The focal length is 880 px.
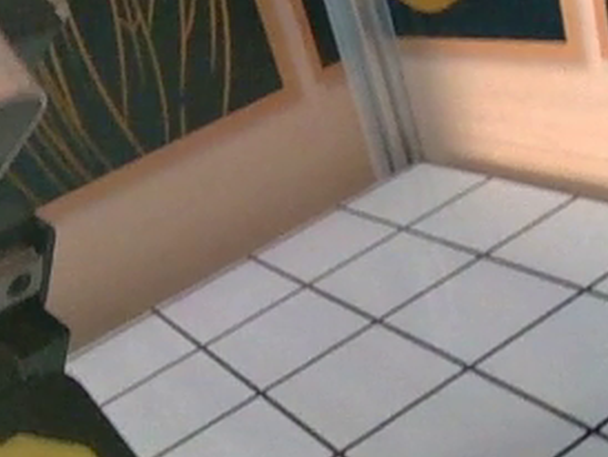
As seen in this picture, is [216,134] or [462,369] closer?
[462,369]

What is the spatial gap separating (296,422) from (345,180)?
1.278 feet

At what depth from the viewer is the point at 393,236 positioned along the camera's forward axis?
0.740 metres

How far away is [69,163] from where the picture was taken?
2.484ft

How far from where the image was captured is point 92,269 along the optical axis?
77.8cm

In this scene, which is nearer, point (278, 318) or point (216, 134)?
point (278, 318)

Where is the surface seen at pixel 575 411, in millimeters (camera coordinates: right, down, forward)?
(148, 100, 474)

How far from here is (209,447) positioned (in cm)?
54.8

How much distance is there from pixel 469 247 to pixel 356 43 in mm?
269

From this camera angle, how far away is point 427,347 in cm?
57.6

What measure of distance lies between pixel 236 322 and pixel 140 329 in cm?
9.4

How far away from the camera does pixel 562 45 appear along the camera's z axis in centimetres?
68.2

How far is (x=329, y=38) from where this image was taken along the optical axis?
86.0 cm

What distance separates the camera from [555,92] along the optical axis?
708 mm

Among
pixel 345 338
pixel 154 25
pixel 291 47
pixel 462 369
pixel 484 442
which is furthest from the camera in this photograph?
pixel 291 47

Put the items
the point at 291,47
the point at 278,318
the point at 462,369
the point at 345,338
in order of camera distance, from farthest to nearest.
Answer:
the point at 291,47, the point at 278,318, the point at 345,338, the point at 462,369

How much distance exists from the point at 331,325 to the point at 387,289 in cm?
5.2

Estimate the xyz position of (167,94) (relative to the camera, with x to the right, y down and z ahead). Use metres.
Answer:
(-0.121, -0.117, 0.791)

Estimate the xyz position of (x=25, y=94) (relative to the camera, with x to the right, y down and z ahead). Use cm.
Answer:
(-3.0, -1.4, 9.6)

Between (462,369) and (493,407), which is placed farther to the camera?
(462,369)

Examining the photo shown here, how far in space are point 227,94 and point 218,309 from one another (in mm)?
212

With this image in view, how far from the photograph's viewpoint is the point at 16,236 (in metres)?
0.168

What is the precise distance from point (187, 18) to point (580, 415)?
49.5 cm
